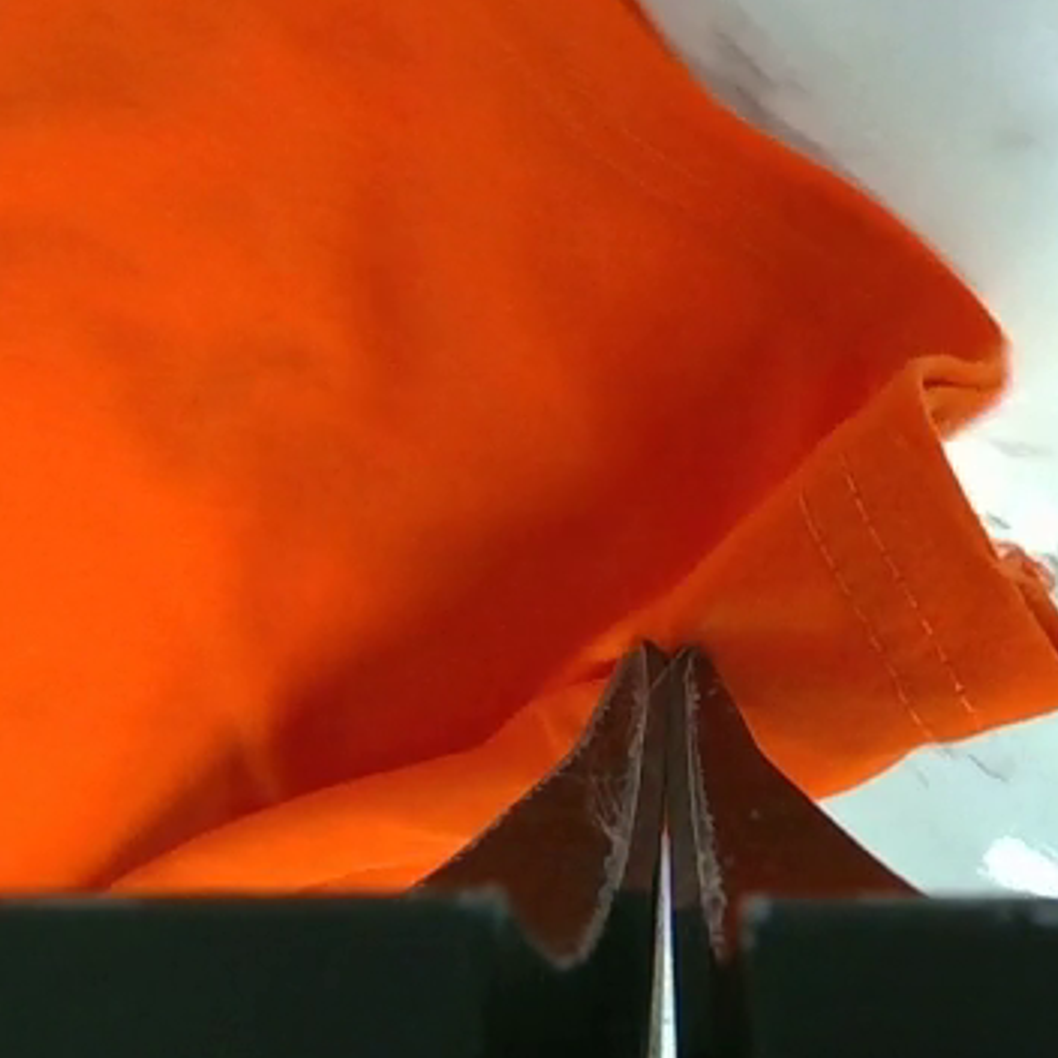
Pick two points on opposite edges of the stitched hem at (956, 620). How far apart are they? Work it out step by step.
True size ≈ 3.8 cm
Endpoints: (846, 445), (1020, 720)
Size in the image = √((1020 - 846)² + (720 - 445)²) = 325 px
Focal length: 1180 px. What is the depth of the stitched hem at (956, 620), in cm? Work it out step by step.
Depth = focal length × true size / size in the image = 1180 × 3.8 / 325 = 13.8 cm
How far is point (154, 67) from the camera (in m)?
0.176
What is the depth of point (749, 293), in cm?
17.5
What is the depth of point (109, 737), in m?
0.254
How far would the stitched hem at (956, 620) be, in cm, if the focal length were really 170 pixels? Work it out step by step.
Depth = focal length × true size / size in the image = 170 × 3.8 / 325 = 2.0 cm
